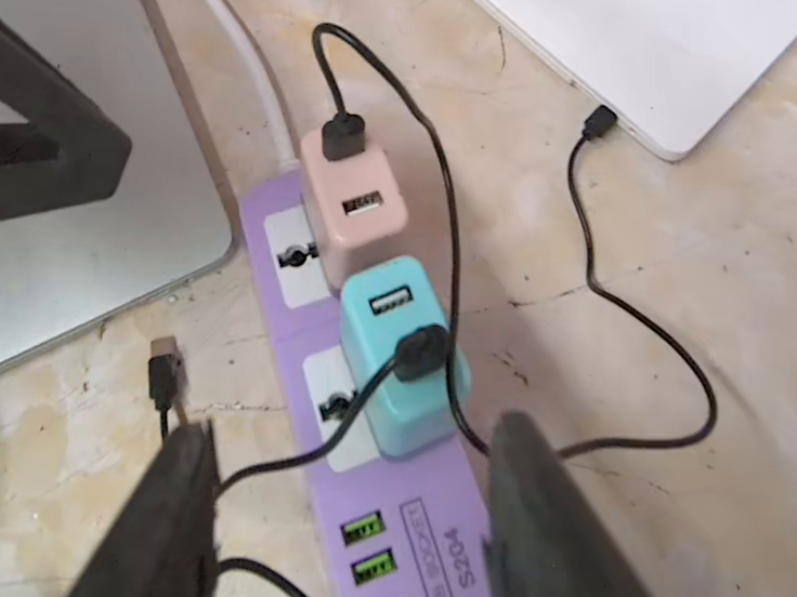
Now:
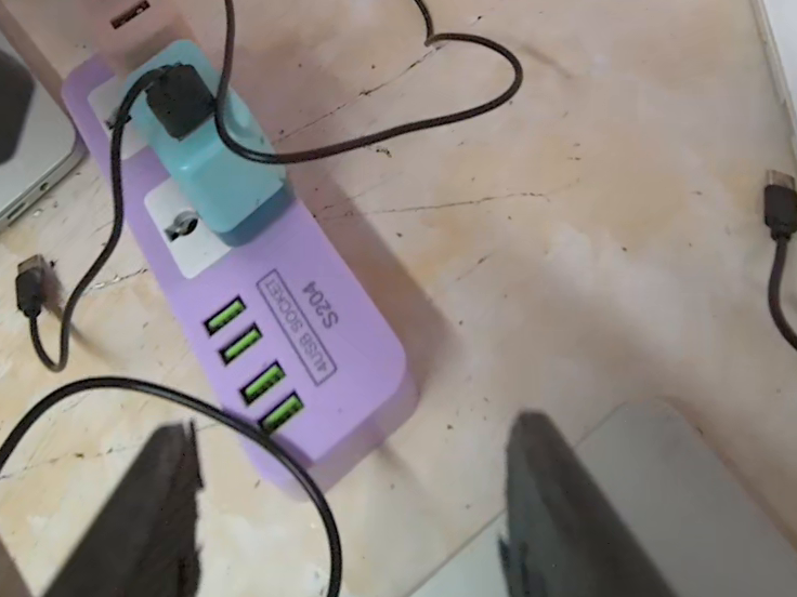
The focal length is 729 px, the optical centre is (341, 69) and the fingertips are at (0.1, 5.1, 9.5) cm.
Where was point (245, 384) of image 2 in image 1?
out of view
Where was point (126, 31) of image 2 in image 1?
[355, 221]
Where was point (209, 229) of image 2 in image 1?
[372, 437]
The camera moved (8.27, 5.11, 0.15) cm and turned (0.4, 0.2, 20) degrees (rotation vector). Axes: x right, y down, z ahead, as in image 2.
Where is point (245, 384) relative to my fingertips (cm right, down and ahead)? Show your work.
In image 1: out of view, so can't triangulate
Depth by eye: about 20.1 cm
Right of the camera: about -2.7 cm
Down from the camera: about 8.1 cm
From the fingertips = (right, down, depth) - fingertips = (-2.7, 8.1, 20.1) - (0.1, 5.1, 9.5) = (-2.8, 3.0, 10.6) cm
Between the fingers? no
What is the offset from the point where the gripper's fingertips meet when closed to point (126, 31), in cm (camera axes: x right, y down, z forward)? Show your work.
In image 1: (355, 221)
Lens distortion: small
With the camera's turn undone = (355, 221) rotated by (-0.4, -0.2, -20) degrees = (405, 213)
Shift in x = 405 - 126 = 279 px
Pixels from centre = 405 - 341 = 64 px
Depth = (focal length * move right - pixels from centre * move ahead) / shift = (729 * 8.27 - 64 * 0.15) / 279 = (6028.83 - 9.6) / 279 = 6019.23 / 279 = 21.6 cm
Right of the camera = (x - centre x) * depth / focal length = (126 - 341) * 21.6 / 729 = -6.4 cm
Down from the camera = (y - centre y) * depth / focal length = (31 - 69) * 21.6 / 729 = -1.1 cm
From the fingertips = (right, down, depth) - fingertips = (-6.4, -1.1, 21.6) - (0.1, 5.1, 9.5) = (-6.5, -6.2, 12.1) cm
Between the fingers? no
